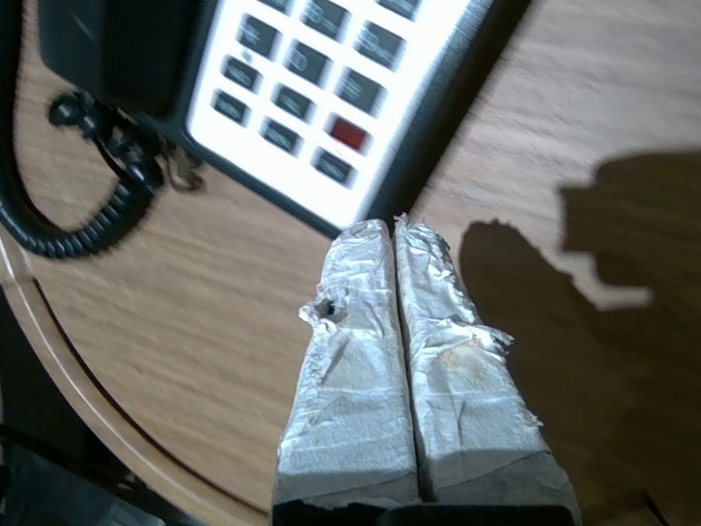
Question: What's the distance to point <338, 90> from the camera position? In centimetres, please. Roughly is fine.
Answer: 16 cm.

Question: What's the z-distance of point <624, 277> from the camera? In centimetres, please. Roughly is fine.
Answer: 18 cm.

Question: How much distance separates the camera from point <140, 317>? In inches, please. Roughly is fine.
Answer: 10 in.

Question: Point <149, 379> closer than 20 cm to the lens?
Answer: No.

